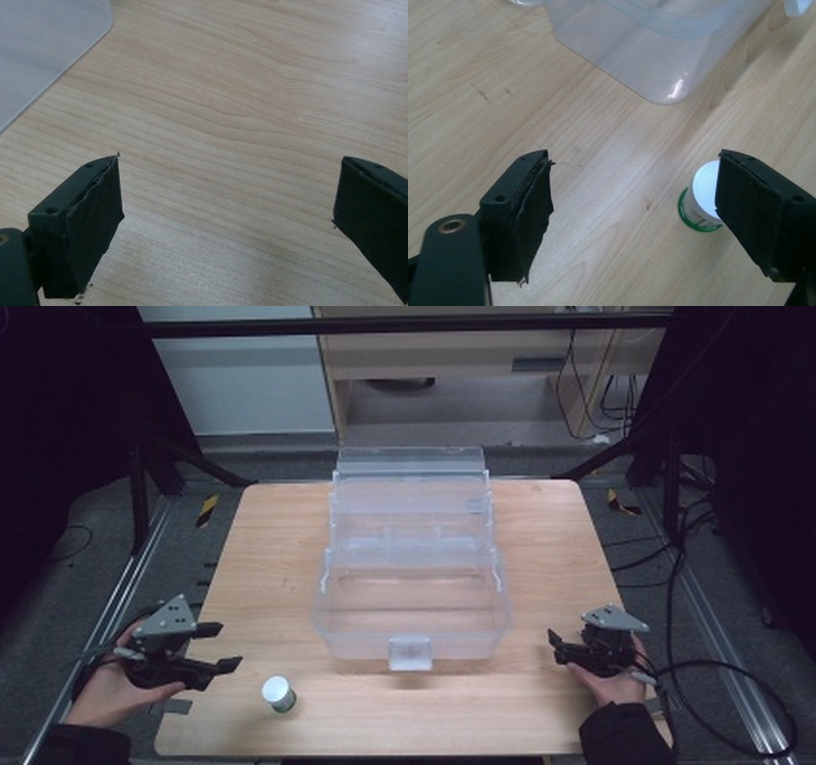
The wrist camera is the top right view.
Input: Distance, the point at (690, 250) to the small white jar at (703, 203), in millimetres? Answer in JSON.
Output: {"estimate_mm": 59}
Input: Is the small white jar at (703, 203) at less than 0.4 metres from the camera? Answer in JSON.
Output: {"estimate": true}
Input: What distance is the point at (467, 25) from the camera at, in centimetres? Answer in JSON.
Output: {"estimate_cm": 32.4}
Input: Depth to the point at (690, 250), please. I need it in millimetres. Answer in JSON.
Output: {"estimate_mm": 217}
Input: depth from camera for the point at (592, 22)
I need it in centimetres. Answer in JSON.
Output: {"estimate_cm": 24.2}
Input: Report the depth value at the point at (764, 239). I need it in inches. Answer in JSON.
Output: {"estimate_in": 3.1}
